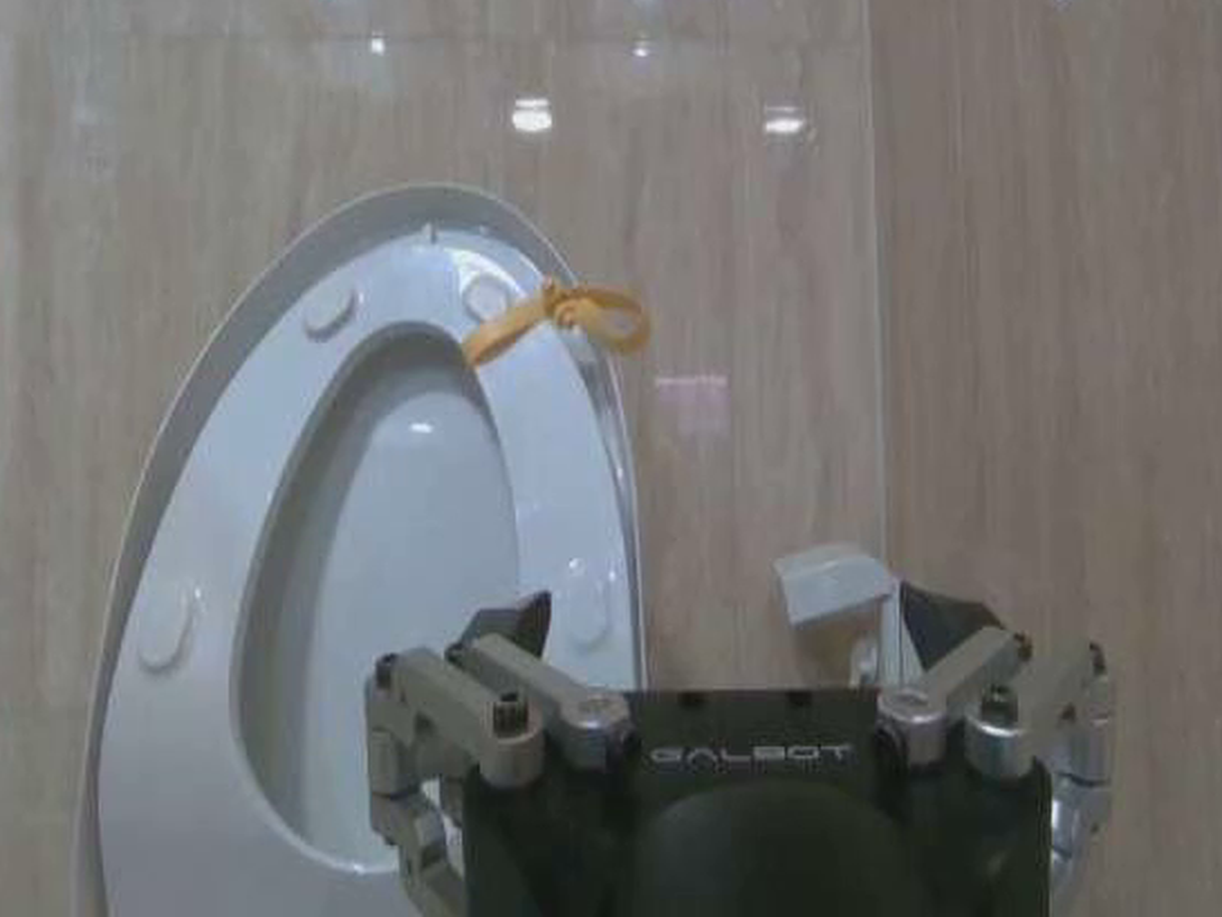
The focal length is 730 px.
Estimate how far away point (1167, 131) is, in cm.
41.5
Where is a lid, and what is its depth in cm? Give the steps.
Location: (359, 559)
Endpoints: (122, 551), (635, 551)
Apparent size = 635 − 122 = 513 px
True size ≈ 40.5 cm
Depth = focal length × true size ÷ apparent size = 730 × 40.5 ÷ 513 = 57.6 cm
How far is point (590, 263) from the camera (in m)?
0.93
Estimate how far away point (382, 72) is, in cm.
92.0
